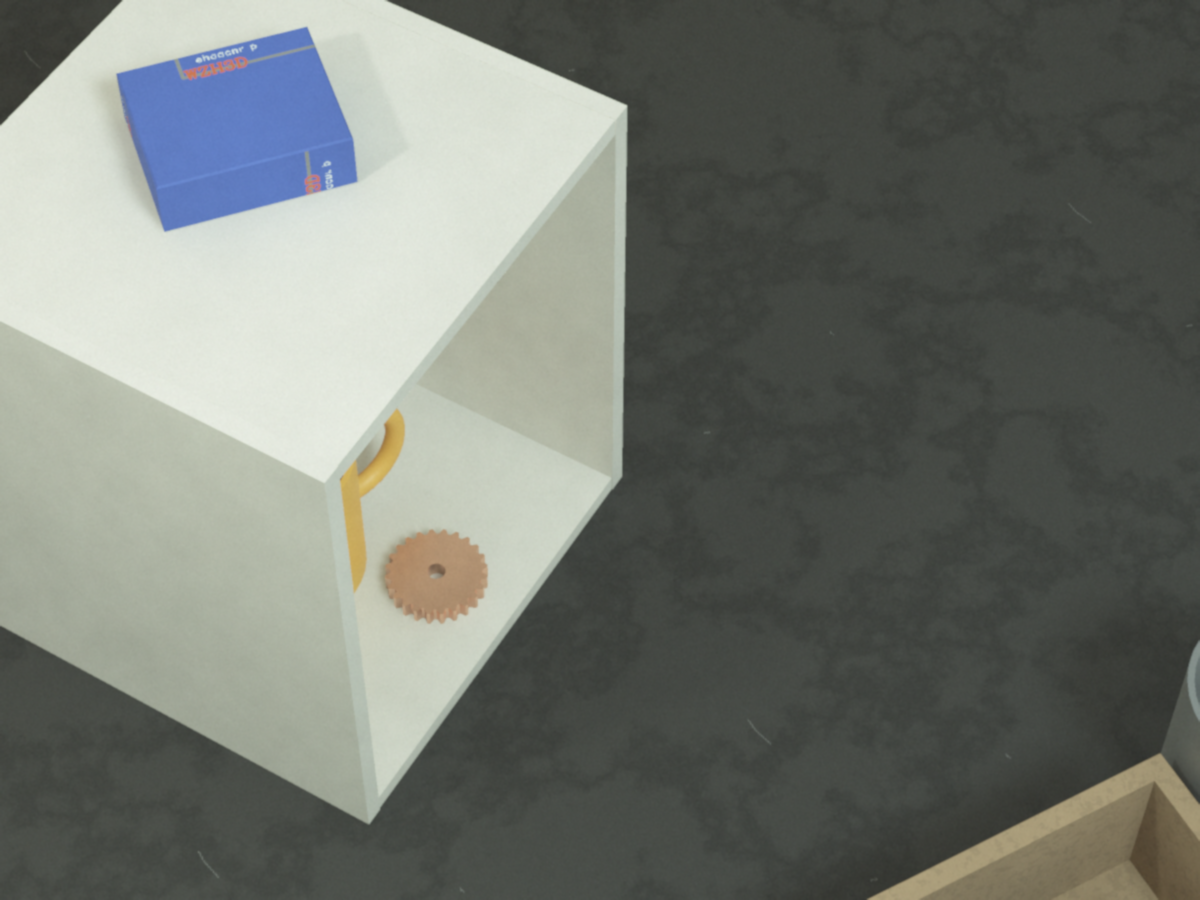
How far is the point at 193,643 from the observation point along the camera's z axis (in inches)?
49.68

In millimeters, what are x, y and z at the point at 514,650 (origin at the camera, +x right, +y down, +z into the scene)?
(-41, 96, 1360)

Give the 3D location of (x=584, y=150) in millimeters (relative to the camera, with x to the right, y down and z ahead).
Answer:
(-7, -126, 1190)

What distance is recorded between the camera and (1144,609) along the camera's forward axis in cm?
137.5

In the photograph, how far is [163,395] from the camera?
1112 mm

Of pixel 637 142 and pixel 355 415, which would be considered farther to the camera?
pixel 637 142

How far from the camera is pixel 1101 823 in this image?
4.065 ft

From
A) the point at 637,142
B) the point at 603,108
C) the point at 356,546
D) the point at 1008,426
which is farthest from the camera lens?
the point at 637,142

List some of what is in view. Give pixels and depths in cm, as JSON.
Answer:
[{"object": "gear", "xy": [443, 590], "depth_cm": 135.9}]

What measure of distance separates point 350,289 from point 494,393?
27.2 cm

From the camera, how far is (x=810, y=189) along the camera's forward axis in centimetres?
153.6

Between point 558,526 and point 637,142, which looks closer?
point 558,526

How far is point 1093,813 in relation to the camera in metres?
1.23

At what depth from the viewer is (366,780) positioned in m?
1.27

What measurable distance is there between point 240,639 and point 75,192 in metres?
0.21

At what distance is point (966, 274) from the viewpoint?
4.922ft

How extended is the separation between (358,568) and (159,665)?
0.372 ft

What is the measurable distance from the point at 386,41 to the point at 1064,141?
47.9cm
